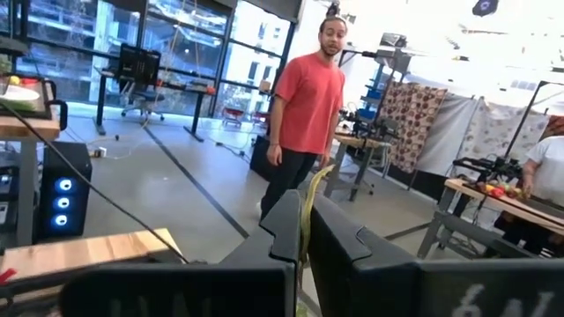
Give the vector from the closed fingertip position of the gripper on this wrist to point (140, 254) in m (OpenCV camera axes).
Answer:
(-0.317, 0.197, 0.520)

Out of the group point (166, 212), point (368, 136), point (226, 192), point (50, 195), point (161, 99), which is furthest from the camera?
point (161, 99)

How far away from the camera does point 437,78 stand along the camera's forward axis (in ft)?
14.638

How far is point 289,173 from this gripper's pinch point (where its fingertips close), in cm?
182.5

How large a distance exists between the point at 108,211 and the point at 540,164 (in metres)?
3.583

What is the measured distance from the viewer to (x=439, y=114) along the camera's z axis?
4.191 meters

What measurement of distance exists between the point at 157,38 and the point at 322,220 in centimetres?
466.0

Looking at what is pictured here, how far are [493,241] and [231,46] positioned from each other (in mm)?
4220

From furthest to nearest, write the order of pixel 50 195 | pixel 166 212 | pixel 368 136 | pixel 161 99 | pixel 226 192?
pixel 161 99
pixel 368 136
pixel 226 192
pixel 166 212
pixel 50 195

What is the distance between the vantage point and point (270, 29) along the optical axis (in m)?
4.895

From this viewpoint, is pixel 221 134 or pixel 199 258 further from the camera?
pixel 221 134

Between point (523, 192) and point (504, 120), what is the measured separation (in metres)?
1.627

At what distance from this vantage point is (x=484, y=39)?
410.6cm

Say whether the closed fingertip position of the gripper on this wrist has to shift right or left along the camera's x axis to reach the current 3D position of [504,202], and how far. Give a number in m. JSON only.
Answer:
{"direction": "right", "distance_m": 1.616}

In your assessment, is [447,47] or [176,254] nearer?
[176,254]

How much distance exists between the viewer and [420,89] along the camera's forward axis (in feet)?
14.319

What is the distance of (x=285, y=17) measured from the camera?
4884 millimetres

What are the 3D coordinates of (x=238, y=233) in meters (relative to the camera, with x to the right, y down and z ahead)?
(-0.327, 0.608, 2.259)

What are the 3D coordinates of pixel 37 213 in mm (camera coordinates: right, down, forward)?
(-1375, 325, 1614)

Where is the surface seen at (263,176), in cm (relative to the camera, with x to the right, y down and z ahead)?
(-20.6, 24.6, 350.7)

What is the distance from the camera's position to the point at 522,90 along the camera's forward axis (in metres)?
3.730

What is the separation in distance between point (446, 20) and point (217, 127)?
392.4 centimetres

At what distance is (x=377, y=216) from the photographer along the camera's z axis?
3.273 meters

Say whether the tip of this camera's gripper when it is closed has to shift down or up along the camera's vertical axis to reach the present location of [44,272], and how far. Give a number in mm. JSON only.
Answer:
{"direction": "down", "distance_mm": 197}

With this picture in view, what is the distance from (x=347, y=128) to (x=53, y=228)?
2.866 m

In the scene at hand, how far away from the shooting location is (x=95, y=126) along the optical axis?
3.608 meters

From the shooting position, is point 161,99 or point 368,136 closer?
point 368,136
